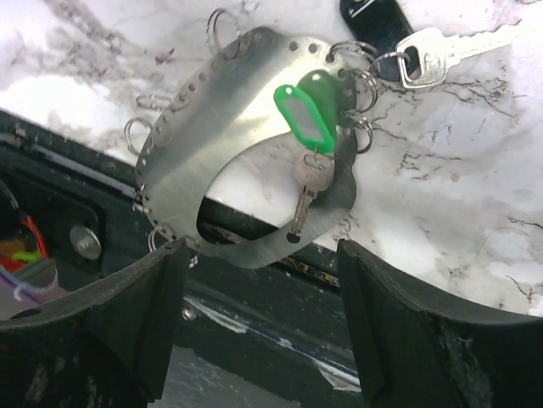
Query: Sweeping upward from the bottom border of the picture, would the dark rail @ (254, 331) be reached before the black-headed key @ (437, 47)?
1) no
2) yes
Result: 2) yes
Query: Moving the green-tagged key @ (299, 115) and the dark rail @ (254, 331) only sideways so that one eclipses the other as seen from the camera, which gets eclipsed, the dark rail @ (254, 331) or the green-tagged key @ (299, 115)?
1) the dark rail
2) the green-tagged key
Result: 1) the dark rail
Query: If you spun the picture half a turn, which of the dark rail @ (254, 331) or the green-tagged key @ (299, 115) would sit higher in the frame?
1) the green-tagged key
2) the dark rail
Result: 2) the dark rail
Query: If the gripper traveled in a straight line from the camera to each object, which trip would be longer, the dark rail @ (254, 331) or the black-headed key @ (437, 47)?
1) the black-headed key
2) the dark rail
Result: 2) the dark rail
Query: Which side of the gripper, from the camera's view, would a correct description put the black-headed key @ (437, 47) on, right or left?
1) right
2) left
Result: 1) right
